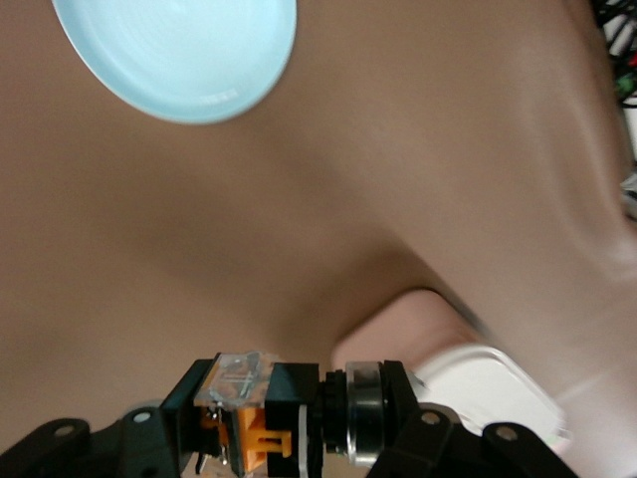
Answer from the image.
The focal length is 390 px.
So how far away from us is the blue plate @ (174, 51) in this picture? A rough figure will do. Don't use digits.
Three hundred thirty-four millimetres
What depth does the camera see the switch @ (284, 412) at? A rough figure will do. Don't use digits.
One hundred twenty-three millimetres
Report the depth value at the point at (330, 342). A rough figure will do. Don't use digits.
Five hundred seventy-nine millimetres
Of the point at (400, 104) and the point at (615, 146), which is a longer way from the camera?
The point at (615, 146)
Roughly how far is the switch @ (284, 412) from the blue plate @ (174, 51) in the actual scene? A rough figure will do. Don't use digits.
Three hundred twenty-eight millimetres
